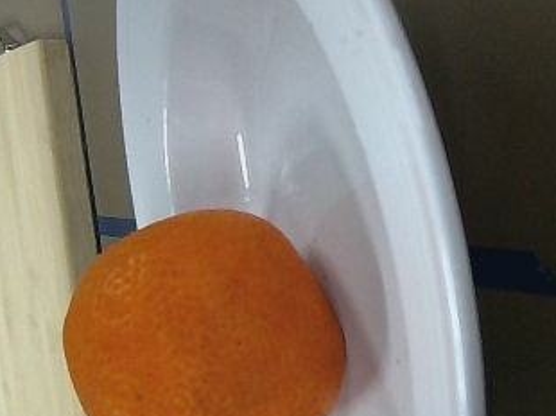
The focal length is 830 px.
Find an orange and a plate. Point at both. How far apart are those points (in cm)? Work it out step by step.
Orange: at (207, 341), depth ~ 19.1 cm
Plate: at (273, 101), depth ~ 23.0 cm
Difference across the image ~ 6.1 cm
Depth difference = 23.0 - 19.1 = 3.9 cm
Straight-line distance = sqrt(difference across the image**2 + depth difference**2) = sqrt(6.1**2 + 3.9**2) = 7.2 cm
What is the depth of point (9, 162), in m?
0.471
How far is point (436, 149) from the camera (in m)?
0.117
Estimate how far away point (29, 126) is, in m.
0.433
